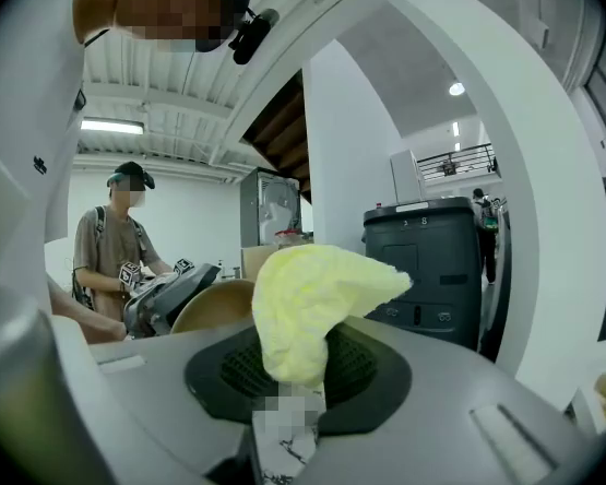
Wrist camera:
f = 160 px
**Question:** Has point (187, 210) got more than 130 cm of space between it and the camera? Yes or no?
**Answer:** yes

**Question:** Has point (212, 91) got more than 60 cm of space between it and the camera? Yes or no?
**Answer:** yes

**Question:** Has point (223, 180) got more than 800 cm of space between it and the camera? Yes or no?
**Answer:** no

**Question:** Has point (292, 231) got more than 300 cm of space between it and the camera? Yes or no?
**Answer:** no

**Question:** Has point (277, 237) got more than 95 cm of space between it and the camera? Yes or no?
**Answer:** yes

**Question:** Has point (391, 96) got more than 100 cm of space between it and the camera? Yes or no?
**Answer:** yes

